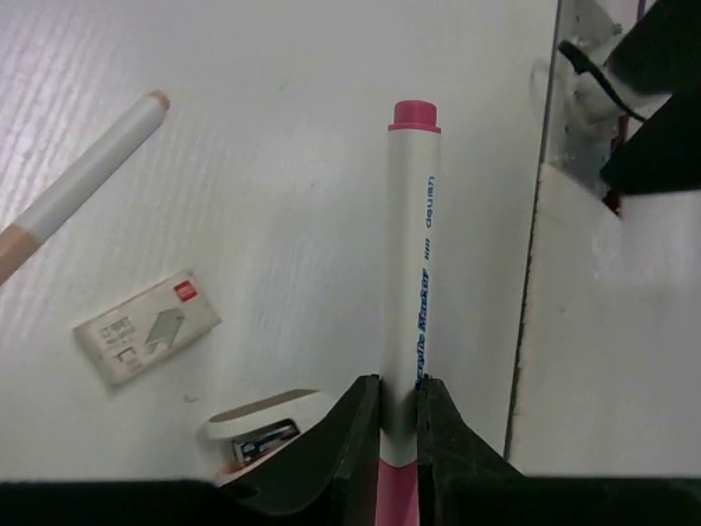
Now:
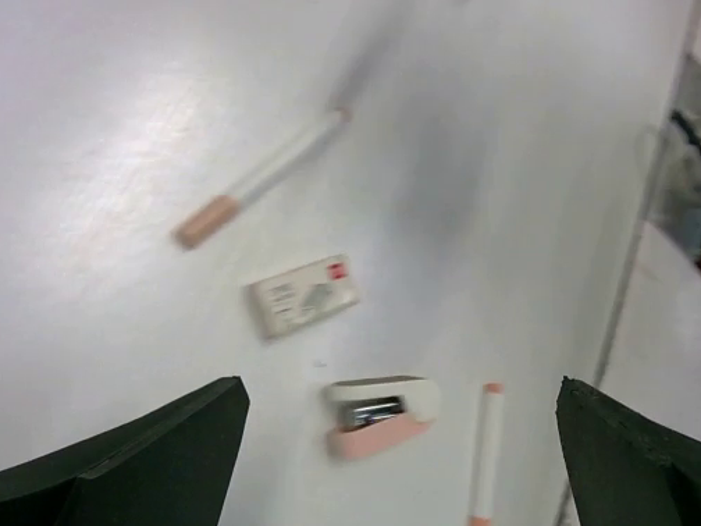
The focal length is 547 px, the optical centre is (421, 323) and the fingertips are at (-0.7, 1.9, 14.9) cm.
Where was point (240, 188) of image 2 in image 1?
[32, 214]
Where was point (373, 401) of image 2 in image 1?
[261, 430]
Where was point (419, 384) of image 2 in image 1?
[309, 400]
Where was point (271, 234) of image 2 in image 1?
[88, 263]
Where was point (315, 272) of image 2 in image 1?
[154, 298]
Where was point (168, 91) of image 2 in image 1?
out of view
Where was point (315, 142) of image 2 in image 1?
[124, 142]
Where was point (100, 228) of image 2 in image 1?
out of view
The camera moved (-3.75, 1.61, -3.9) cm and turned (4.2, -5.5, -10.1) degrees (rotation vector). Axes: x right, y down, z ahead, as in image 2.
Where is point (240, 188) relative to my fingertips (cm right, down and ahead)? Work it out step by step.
Same point in image 1: (32, 214)
Lens distortion: small
Without the rotation = (32, 214) rotated by (-4.2, 5.5, 10.1) degrees = (130, 203)
Shift in x = 130 - 240 = -110 px
Pixels from centre = 130 - 421 = -291 px
Depth = (focal length * move right - pixels from centre * move ahead) / shift = (547 * (-3.75) - (-291) * (-3.9)) / (-110) = (-2051.25 - 1134.9) / (-110) = -3186.15 / (-110) = 29.0 cm
Right of the camera = (x - centre x) * depth / focal length = (240 - 421) * 29.0 / 547 = -9.6 cm
Down from the camera = (y - centre y) * depth / focal length = (188 - 323) * 29.0 / 547 = -7.2 cm
Offset = (right, down, depth) - fingertips = (-9.6, -7.2, 29.0) - (-0.7, 1.9, 14.9) = (-8.9, -9.1, 14.1) cm
Is that point where the fingertips would close? no
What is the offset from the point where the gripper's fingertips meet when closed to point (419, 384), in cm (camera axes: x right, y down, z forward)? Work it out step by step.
Same point in image 1: (309, 400)
Lens distortion: small
Without the rotation = (309, 400) rotated by (-4.2, 5.5, 10.1) degrees = (346, 423)
Shift in x = 346 - 419 = -73 px
Pixels from centre = 346 - 421 = -75 px
Depth = (focal length * move right - pixels from centre * move ahead) / shift = (547 * (-3.75) - (-75) * (-3.9)) / (-73) = (-2051.25 - 292.5) / (-73) = -2343.75 / (-73) = 32.1 cm
Right of the camera = (x - centre x) * depth / focal length = (419 - 421) * 32.1 / 547 = -0.1 cm
Down from the camera = (y - centre y) * depth / focal length = (384 - 323) * 32.1 / 547 = 3.6 cm
Offset = (right, down, depth) - fingertips = (-0.1, 3.6, 32.1) - (-0.7, 1.9, 14.9) = (0.6, 1.7, 17.2) cm
Is that point where the fingertips would close? no
